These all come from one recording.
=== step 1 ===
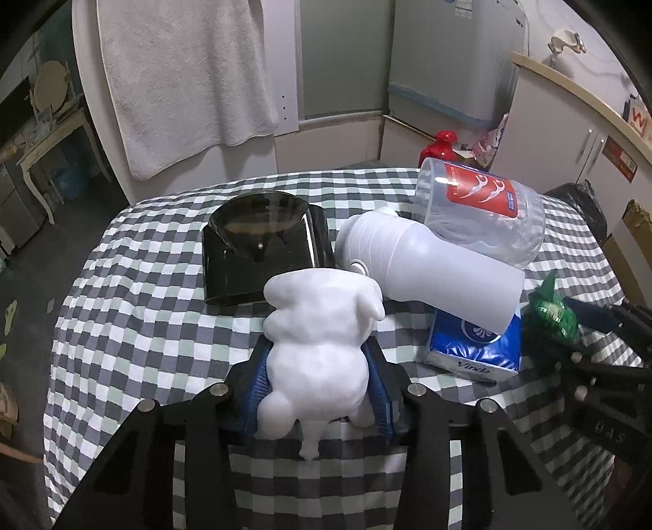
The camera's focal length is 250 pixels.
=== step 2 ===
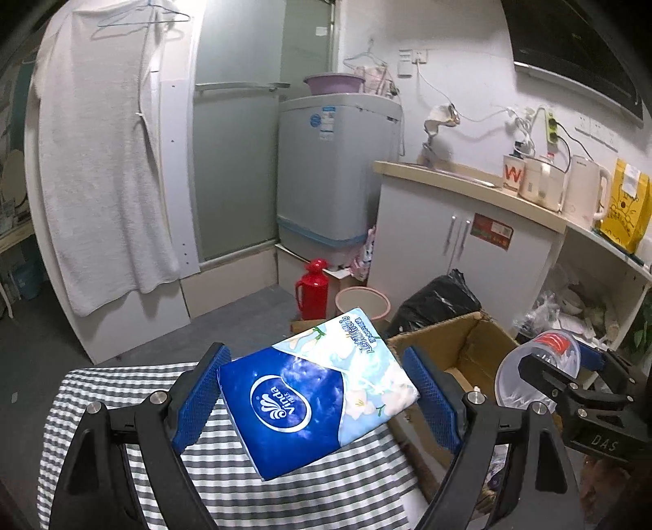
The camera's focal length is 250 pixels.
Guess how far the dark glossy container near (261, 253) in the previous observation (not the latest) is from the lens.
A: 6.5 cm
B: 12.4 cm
B
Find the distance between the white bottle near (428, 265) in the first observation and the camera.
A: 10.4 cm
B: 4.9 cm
A
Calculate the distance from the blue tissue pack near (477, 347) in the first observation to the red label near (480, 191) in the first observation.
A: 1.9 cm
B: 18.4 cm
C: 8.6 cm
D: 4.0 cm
C
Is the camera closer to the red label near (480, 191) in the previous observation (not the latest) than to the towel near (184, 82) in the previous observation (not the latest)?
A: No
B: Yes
B
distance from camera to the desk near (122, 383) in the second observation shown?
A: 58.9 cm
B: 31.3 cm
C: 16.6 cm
B
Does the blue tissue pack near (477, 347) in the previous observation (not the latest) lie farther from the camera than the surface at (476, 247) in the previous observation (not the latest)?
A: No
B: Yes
A
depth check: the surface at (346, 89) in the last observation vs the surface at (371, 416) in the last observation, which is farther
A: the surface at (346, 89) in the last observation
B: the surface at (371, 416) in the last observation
A
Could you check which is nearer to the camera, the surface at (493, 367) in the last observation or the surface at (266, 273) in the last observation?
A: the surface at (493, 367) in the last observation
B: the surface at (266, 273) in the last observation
A
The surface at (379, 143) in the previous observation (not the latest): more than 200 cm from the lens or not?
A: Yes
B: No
B
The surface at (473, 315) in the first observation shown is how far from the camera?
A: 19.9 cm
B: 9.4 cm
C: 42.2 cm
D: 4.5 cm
B
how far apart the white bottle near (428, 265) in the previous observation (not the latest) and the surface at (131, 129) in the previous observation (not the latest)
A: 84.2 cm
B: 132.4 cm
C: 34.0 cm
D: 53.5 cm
A
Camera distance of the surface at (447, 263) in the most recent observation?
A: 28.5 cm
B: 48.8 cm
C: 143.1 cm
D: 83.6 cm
D
